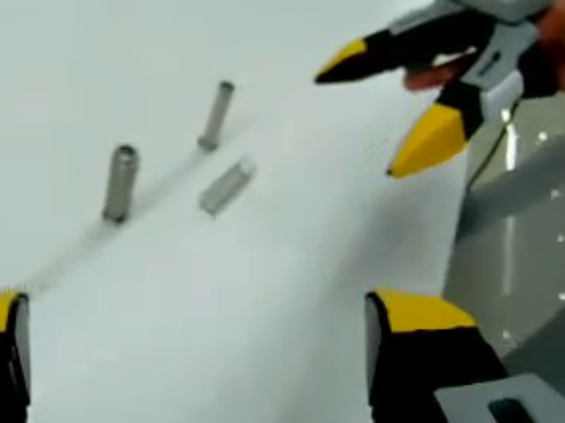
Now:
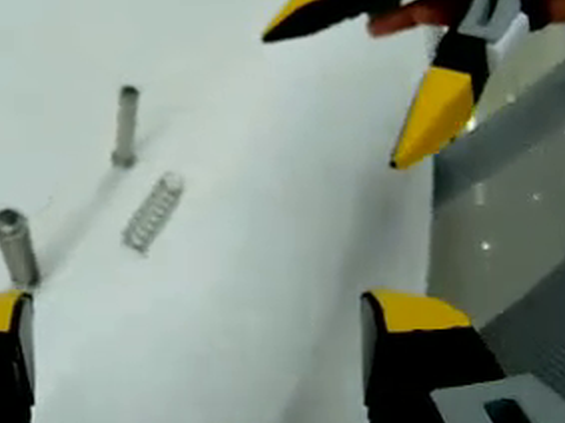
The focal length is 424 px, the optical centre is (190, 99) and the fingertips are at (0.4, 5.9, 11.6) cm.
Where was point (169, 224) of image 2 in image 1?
[237, 200]
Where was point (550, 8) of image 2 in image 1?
[558, 77]
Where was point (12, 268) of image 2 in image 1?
[110, 199]
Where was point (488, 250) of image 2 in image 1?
[509, 277]
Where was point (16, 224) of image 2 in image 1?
[132, 156]
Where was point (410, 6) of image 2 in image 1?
[441, 67]
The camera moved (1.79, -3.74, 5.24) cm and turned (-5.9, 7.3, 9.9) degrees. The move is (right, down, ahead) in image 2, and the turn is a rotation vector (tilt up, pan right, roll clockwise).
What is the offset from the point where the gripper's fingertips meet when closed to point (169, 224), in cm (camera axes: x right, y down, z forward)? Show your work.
In image 1: (237, 200)
Lens distortion: small
With the camera's turn undone = (237, 200) rotated by (5.9, -7.3, -9.9) degrees = (195, 150)
Disparity in y = 150 − 224 = -74 px
Pixels from centre = 150 − 99 = 51 px
Depth = (focal length × move down − pixels from centre × move ahead) / disparity = (424 × (-3.74) − 51 × 5.24) / (-74) = (-1585.76 − 267.24) / (-74) = -1853 / (-74) = 25.0 cm
Right of the camera ≈ -1.3 cm
Down from the camera ≈ 7.6 cm
From the fingertips = (right, down, depth) − fingertips = (-1.3, 7.6, 25.0) − (0.4, 5.9, 11.6) = (-1.7, 1.7, 13.4) cm
Between the fingers? no
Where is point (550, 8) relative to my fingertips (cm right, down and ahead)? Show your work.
In image 1: (558, 77)
Lens distortion: too large to triangulate
Depth by eye ≈ 18.9 cm
Right of the camera ≈ 22.4 cm
Down from the camera ≈ -5.7 cm
From the fingertips = (right, down, depth) − fingertips = (22.4, -5.7, 18.9) − (0.4, 5.9, 11.6) = (22.0, -11.6, 7.3) cm
Between the fingers? no
